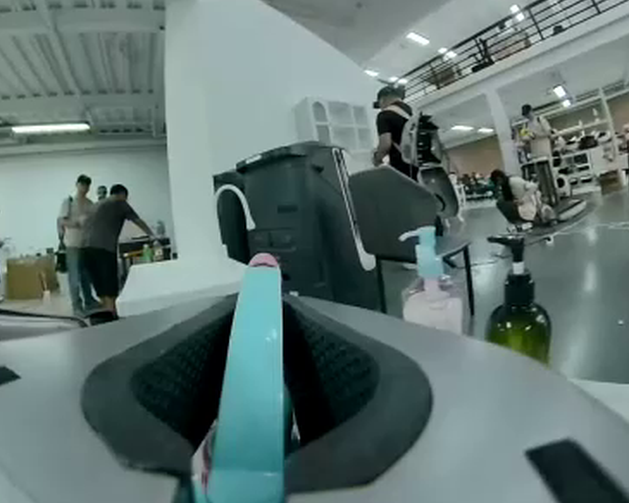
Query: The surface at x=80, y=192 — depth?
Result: It's about 224.1cm away.
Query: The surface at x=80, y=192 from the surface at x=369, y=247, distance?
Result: Straight line: 314.8cm.
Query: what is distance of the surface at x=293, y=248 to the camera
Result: 134.9cm or so.
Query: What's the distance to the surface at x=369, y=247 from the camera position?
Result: Close to 128.7cm.
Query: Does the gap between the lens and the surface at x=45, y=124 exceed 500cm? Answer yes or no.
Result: no
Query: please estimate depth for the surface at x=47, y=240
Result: Roughly 293.3cm from the viewpoint.
